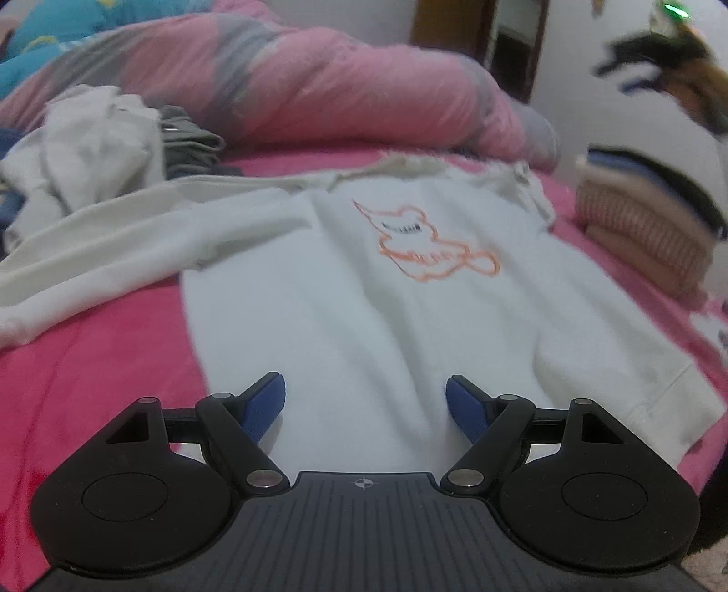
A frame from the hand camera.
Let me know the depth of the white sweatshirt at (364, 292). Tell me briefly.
In this image, the depth of the white sweatshirt at (364, 292) is roughly 25.3 cm.
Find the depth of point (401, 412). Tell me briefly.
Along the camera's viewing axis, point (401, 412) is 17.7 cm out.
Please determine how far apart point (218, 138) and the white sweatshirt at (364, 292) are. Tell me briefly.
The actual distance between point (218, 138) and the white sweatshirt at (364, 292) is close to 30.1 cm.
